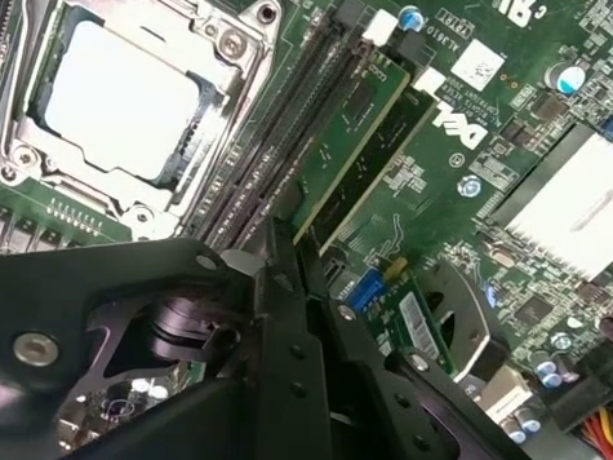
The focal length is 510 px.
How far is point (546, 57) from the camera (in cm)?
16.2
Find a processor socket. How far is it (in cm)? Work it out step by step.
Pixel: (140, 75)
Opposite edges: (15, 67), (238, 127)
Apparent size = sqrt((238 - 15)^2 + (127 - 67)^2) = 231 px
Actual size: about 7.6 cm
Depth = focal length * actual size / apparent size = 510 * 7.6 / 231 = 16.8 cm
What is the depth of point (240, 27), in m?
0.16
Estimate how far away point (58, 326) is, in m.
0.08
